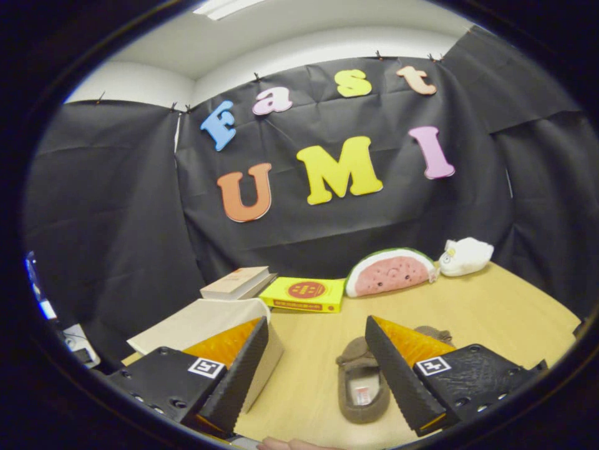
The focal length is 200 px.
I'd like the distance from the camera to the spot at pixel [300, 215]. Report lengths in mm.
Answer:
956 millimetres
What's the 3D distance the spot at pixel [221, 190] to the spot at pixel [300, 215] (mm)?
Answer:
499 millimetres
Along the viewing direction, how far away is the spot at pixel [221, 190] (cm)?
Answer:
107.0 centimetres
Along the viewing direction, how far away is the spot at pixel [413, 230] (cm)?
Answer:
81.4 centimetres
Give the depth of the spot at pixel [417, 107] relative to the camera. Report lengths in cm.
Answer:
73.1 centimetres
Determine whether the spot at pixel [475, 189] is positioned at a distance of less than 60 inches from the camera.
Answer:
Yes
